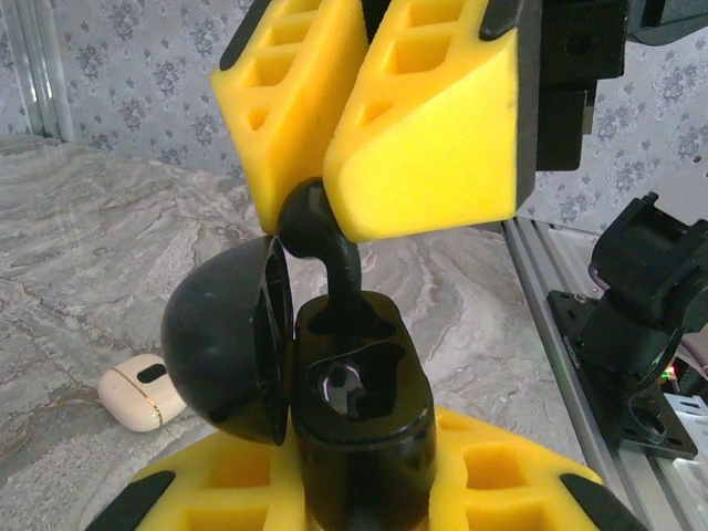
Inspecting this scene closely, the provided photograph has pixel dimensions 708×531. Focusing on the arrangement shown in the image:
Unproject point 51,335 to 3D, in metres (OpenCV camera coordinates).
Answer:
(-0.229, 0.052, 0.319)

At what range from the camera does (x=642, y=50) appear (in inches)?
21.27

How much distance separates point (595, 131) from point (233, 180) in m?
0.507

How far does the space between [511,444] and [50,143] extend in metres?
0.727

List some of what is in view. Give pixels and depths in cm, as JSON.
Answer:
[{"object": "black charging case", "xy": [360, 443], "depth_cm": 5.3}, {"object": "black earbud", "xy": [315, 227], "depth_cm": 7.2}]

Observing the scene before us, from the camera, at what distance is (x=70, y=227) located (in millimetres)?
440

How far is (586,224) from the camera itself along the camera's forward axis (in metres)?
0.670

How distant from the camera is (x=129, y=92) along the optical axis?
25.72 inches

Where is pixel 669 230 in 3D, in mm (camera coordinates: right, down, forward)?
(231, -26, 319)

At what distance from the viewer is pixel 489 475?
0.068m

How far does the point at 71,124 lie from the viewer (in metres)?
0.690

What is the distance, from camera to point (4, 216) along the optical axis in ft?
1.426

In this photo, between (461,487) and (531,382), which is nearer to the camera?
(461,487)

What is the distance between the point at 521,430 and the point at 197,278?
322mm

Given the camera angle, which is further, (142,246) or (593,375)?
(142,246)

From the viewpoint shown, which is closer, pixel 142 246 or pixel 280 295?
pixel 280 295

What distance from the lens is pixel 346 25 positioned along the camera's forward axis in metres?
0.094

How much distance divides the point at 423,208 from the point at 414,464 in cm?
4.1
